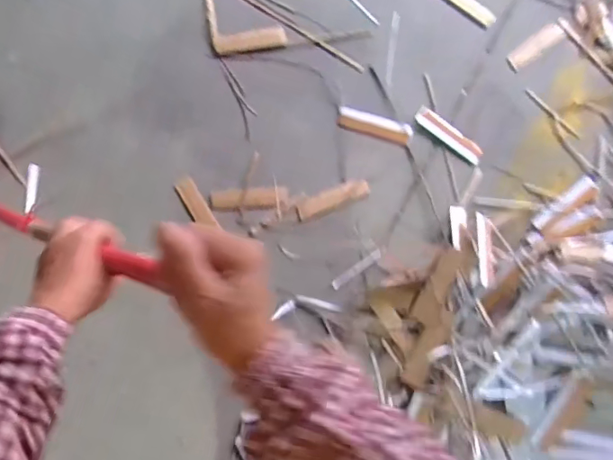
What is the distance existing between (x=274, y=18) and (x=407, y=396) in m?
0.94

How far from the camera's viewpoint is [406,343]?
1.10m

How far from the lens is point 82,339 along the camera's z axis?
1.09 meters

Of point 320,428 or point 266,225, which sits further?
point 266,225

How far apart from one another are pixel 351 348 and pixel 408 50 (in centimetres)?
71.4

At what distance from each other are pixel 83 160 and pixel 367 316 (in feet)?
2.39

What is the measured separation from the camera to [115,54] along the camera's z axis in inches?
47.12

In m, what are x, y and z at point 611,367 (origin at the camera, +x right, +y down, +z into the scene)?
(0.614, 0.277, 1.029)

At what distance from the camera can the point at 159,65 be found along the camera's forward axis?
3.945 feet

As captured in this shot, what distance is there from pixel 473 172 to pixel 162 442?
0.92 m

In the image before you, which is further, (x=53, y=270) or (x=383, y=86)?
(x=383, y=86)

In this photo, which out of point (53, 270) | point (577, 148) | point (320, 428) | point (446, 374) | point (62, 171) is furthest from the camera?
point (577, 148)

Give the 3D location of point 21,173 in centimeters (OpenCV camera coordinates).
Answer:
(-65.2, -13.0, 117.3)

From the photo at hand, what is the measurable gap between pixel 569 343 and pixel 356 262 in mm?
464

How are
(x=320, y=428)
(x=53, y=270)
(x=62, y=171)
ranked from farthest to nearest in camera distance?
(x=62, y=171) > (x=53, y=270) > (x=320, y=428)

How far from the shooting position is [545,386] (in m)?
1.06

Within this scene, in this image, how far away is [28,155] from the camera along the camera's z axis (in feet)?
3.86

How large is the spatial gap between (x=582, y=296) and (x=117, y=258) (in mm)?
924

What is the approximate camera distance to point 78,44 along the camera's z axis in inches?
47.38

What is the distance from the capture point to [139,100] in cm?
117.9

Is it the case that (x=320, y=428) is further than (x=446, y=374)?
No

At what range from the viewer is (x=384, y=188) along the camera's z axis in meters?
1.19

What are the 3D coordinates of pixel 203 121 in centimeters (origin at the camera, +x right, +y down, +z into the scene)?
(-23.7, -25.0, 119.0)
